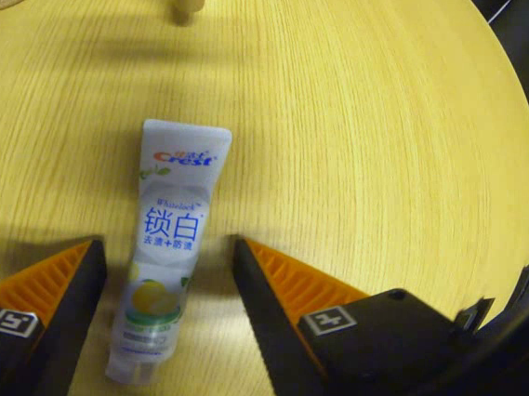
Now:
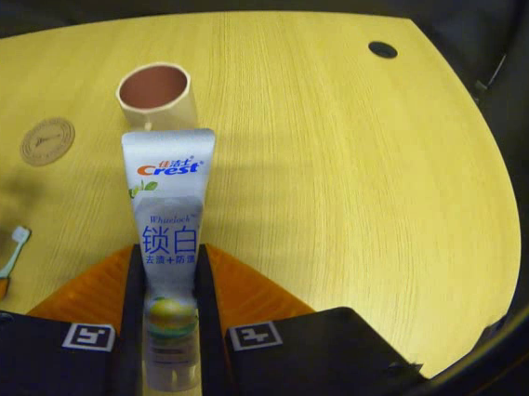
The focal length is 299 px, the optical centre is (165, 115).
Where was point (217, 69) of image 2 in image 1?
out of view
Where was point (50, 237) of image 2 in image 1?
[5, 107]
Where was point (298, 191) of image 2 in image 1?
[362, 52]
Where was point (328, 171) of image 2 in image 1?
[385, 40]
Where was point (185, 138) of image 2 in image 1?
moved
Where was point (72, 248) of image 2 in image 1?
[43, 121]
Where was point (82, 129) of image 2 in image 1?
out of view
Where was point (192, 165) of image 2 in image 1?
moved
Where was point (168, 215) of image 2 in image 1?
moved
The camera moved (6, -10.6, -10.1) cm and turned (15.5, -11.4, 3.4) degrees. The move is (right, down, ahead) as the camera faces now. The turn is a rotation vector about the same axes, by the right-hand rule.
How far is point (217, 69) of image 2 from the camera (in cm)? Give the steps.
Match in image 1: out of view, so can't triangulate
Depth: about 44.7 cm
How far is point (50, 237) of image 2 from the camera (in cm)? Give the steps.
Match in image 1: (5, 107)
Lens distortion: too large to triangulate
Depth: about 29.5 cm
